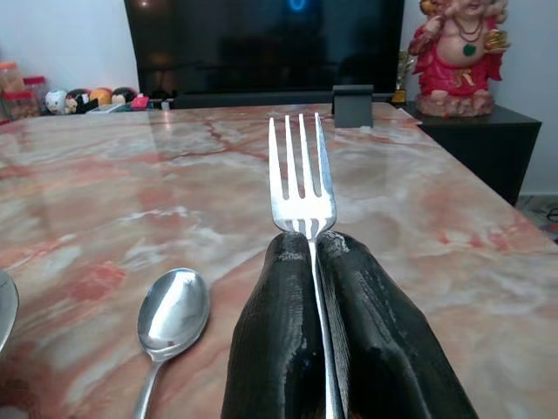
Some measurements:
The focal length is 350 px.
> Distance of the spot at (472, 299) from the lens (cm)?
22 centimeters.
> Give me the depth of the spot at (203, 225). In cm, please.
33 centimeters.
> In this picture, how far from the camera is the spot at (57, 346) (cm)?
21 centimeters.
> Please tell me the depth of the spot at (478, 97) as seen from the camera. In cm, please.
129 centimeters.
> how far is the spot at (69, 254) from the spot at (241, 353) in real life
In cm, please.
29 centimeters.
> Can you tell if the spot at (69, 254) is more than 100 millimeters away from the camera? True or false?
True.
